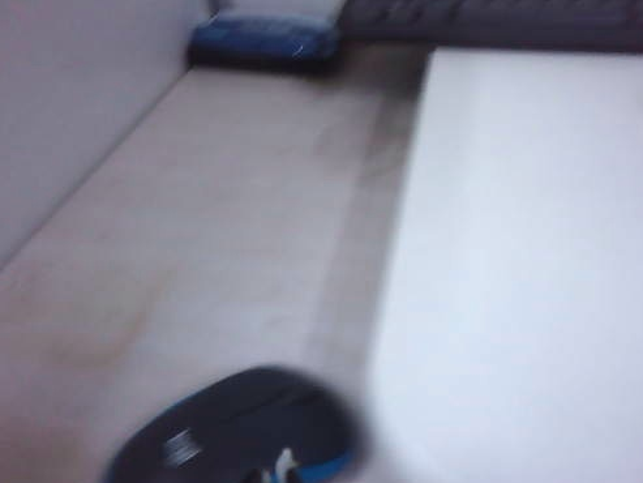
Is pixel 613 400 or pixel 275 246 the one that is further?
pixel 275 246

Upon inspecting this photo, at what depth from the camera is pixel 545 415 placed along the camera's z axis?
18.6cm

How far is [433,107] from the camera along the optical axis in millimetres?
349

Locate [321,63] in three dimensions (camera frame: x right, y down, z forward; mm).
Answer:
(0, -156, 522)

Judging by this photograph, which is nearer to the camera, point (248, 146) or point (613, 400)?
point (613, 400)

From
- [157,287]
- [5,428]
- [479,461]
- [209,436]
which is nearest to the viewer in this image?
[479,461]

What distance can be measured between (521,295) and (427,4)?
0.276 metres

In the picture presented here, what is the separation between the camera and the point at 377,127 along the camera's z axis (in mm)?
445

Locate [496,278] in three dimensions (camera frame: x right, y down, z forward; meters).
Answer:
(0.070, 0.015, 0.235)

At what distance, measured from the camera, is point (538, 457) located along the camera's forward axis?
0.572ft

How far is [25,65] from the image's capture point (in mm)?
346

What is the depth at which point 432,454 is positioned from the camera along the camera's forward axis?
17.7 cm

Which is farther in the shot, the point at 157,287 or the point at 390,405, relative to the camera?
the point at 157,287

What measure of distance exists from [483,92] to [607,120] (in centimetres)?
7.3

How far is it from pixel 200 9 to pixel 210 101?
109 millimetres

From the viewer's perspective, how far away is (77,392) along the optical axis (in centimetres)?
26.9

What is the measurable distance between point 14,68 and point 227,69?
0.724 feet

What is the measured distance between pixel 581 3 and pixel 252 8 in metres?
0.294

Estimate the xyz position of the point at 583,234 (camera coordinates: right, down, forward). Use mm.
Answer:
(113, -3, 254)

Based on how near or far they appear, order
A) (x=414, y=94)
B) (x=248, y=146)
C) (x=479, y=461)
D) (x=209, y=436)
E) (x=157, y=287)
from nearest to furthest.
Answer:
(x=479, y=461) < (x=209, y=436) < (x=157, y=287) < (x=248, y=146) < (x=414, y=94)

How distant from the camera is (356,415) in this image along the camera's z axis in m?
0.249

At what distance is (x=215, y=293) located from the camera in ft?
1.033

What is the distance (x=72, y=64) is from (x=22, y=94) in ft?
0.160
